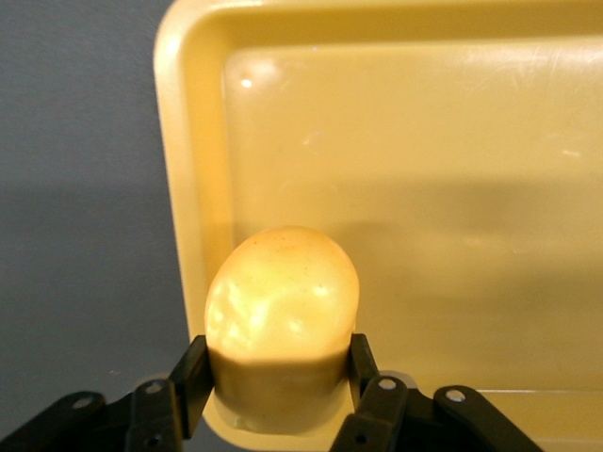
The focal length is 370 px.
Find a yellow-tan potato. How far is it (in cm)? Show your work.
Location: (284, 301)
Edge pixels: (260, 420), (297, 227)
Apparent size = sqrt((297 - 260)^2 + (420 - 227)^2) = 197 px
Physical size: about 7.9 cm
Depth = focal length * physical size / apparent size = 370 * 7.9 / 197 = 14.8 cm
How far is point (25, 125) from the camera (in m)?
0.214
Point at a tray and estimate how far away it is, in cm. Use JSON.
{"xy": [424, 169], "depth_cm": 20.7}
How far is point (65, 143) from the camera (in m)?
0.216
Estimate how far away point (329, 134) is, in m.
0.204
